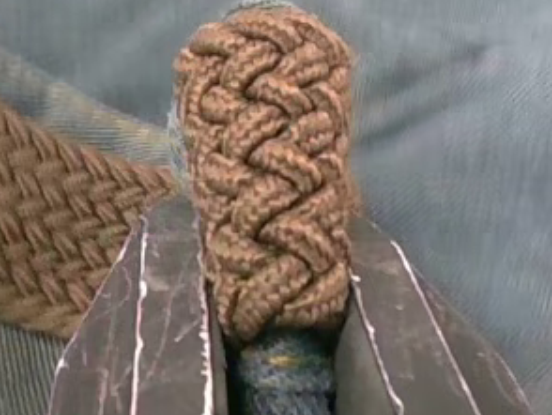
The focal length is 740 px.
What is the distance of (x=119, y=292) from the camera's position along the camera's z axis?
0.234 ft

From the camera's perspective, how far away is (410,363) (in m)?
0.066

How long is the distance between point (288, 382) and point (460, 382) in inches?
0.61

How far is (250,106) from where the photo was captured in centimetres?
7.8

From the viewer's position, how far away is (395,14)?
0.205 m

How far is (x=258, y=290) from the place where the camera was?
71mm

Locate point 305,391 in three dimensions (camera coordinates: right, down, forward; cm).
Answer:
(0.2, 1.7, 7.2)

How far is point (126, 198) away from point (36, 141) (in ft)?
0.055

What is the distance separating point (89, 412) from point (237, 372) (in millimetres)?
16

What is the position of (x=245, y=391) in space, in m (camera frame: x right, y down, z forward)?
(-0.003, 0.017, 0.072)

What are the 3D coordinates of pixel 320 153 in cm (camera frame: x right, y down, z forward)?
(0.4, -0.6, 7.7)

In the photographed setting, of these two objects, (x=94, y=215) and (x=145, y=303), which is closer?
(x=145, y=303)

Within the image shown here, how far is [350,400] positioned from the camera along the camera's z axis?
2.77 inches

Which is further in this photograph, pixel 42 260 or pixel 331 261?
pixel 42 260

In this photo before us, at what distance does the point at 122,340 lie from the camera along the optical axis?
0.066 meters

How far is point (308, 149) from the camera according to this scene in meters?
0.076

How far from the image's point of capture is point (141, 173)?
0.117 m

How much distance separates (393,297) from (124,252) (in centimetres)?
2.8
